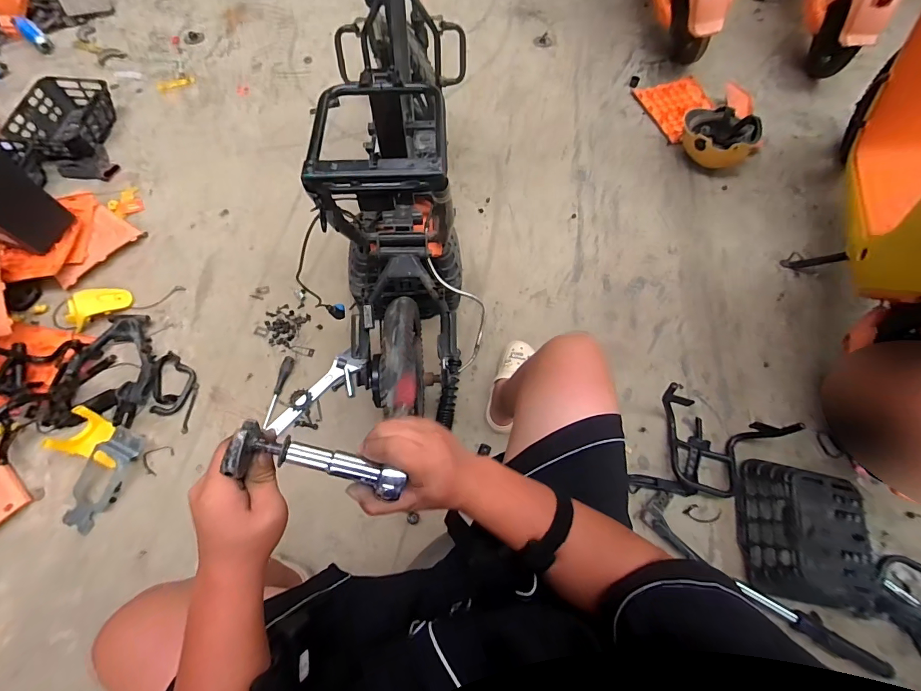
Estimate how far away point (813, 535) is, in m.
0.93
